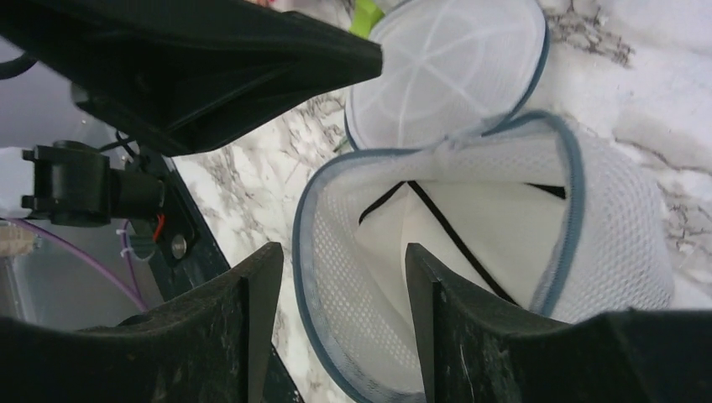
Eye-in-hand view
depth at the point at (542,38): 229 millimeters
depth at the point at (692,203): 208 millimeters
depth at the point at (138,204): 449 millimeters
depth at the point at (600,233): 125 millimeters
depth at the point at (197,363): 70 millimeters
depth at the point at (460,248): 243 millimeters
